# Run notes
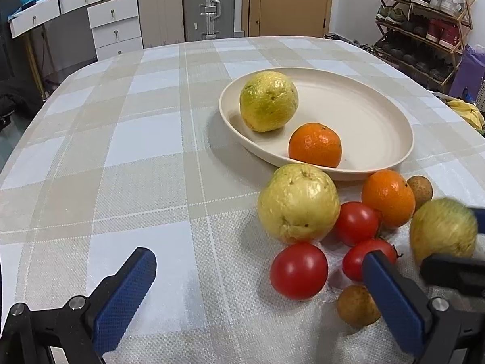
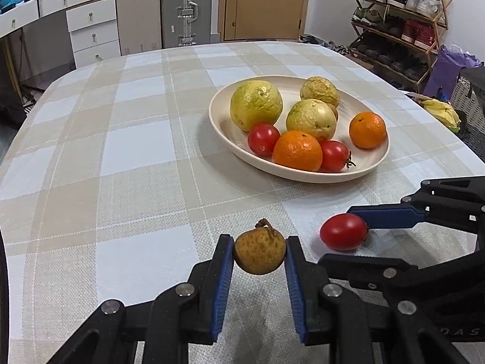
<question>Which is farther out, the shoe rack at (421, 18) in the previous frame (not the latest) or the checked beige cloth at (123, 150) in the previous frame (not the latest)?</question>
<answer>shoe rack</answer>
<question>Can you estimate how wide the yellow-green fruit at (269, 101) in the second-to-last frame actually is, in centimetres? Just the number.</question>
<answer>6.0</answer>
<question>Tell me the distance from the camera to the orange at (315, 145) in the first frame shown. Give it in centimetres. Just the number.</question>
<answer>19.8</answer>
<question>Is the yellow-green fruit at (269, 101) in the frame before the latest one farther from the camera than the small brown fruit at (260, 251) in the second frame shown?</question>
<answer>yes</answer>
